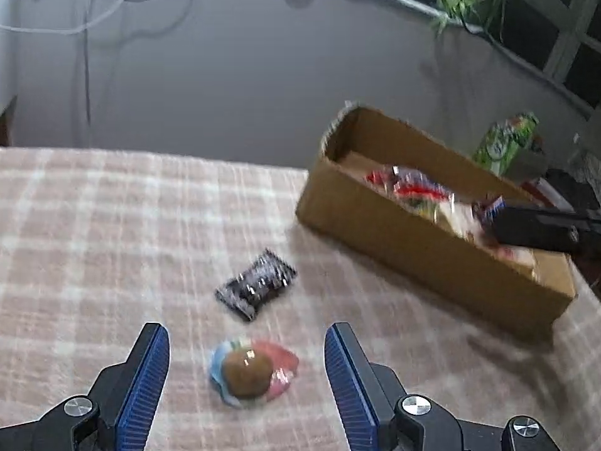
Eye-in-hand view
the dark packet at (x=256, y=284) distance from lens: 24.3 cm
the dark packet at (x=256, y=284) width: 2.6 cm
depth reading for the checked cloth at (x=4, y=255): 21.4 cm
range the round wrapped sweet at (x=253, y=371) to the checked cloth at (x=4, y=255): 17.2 cm
